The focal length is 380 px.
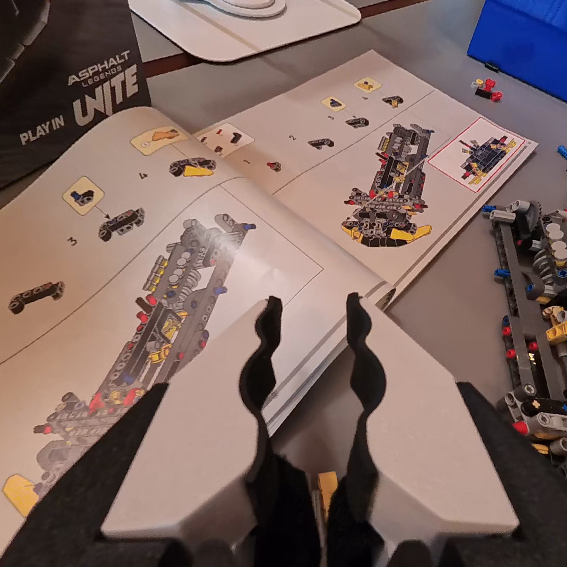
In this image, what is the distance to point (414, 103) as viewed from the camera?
377 mm

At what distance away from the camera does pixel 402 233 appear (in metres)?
0.267

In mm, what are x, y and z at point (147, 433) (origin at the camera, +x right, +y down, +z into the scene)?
(-29, 33, 79)

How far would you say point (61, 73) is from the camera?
259 mm

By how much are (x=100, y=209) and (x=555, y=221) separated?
11.54 inches

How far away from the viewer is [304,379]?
0.172m

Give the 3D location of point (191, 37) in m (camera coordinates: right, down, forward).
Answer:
(-0.079, -0.213, 0.396)

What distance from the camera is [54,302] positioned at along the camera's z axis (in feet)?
0.682

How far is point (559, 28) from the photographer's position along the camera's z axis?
1.294ft

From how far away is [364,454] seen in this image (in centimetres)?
7.0

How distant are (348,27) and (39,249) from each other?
0.404 metres

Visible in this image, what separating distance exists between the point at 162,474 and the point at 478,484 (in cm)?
5.9

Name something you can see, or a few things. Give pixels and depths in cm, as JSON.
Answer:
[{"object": "open manual", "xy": [169, 236], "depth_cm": 21.5}]

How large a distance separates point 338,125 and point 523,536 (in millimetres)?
332

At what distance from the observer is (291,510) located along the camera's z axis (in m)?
0.151
